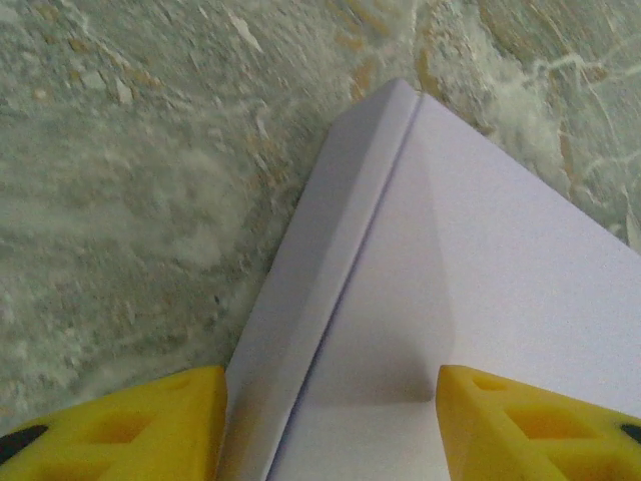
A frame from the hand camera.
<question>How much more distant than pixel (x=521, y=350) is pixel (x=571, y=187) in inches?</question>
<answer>3 in</answer>
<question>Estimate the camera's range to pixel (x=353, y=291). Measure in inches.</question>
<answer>3 in</answer>
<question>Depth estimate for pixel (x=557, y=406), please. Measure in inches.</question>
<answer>3 in</answer>
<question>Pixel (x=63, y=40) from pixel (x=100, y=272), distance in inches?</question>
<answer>2 in</answer>
